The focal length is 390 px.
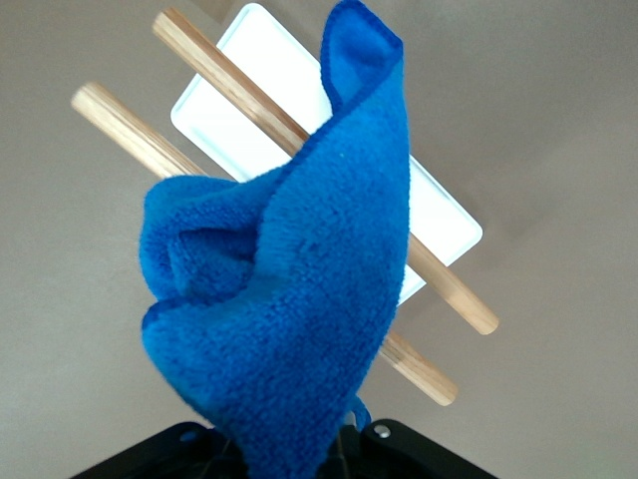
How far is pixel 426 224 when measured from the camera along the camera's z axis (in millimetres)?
311

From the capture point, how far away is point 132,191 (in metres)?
0.32

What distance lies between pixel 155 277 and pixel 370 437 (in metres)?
0.08

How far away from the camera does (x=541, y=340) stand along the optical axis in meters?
0.35

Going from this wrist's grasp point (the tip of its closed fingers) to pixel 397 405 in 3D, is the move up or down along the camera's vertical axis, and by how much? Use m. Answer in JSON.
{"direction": "down", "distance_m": 0.105}

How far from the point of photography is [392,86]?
0.12 metres

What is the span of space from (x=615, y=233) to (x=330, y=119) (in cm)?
30.1

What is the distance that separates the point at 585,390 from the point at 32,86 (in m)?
0.55

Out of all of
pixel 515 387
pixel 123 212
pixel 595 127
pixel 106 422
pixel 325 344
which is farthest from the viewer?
pixel 106 422

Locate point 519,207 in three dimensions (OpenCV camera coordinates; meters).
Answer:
(0.156, -0.029, 0.302)

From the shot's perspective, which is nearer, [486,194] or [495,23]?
[495,23]

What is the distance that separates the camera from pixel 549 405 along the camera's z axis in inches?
15.02

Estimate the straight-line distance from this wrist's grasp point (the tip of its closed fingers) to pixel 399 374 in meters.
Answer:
0.24

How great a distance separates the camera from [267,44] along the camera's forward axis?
0.27 metres

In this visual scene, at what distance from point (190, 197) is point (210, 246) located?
1.9 cm

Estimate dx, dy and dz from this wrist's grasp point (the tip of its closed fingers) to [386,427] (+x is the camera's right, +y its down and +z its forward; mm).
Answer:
(29, -10, -55)

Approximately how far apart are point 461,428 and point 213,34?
0.43 metres

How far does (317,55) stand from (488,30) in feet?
0.38

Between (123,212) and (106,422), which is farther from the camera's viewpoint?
(106,422)

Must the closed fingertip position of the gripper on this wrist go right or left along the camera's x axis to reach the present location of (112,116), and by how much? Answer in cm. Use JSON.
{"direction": "left", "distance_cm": 7.8}

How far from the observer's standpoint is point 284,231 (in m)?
0.10

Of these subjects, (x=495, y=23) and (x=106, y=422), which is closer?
(x=495, y=23)

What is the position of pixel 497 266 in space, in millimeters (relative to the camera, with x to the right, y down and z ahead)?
(148, 20, 325)

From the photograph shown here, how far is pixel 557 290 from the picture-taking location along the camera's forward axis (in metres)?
0.33

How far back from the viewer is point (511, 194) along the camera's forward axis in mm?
298

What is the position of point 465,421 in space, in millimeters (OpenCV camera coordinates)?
(149, 185, 399)

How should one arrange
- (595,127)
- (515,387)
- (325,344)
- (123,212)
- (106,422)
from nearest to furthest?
1. (325,344)
2. (595,127)
3. (123,212)
4. (515,387)
5. (106,422)
